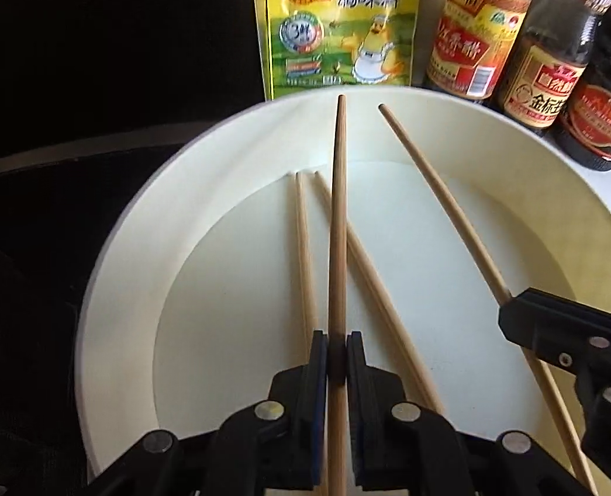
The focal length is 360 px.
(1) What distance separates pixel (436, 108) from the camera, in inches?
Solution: about 7.7 inches
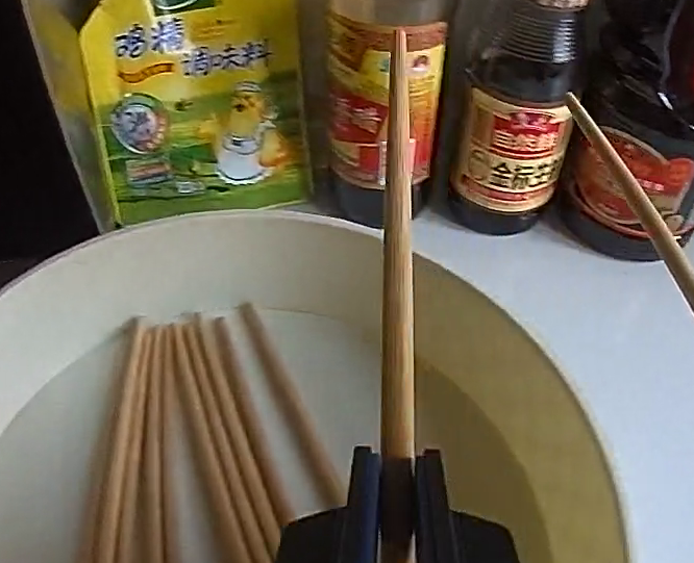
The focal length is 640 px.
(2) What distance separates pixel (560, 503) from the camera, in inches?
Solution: about 9.2 inches
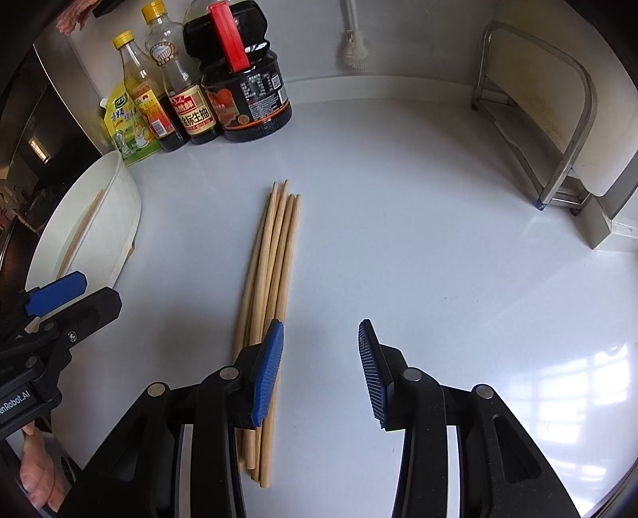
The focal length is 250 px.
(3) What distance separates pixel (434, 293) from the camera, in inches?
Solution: about 6.4 inches
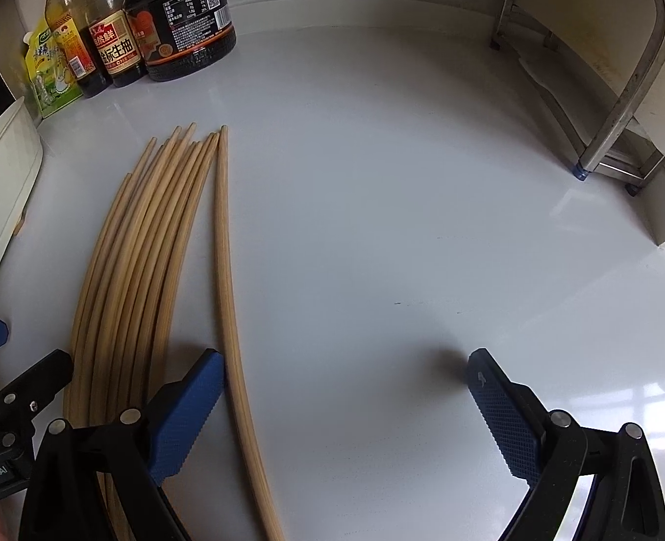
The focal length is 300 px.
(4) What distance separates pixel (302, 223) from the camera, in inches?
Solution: about 5.6 inches
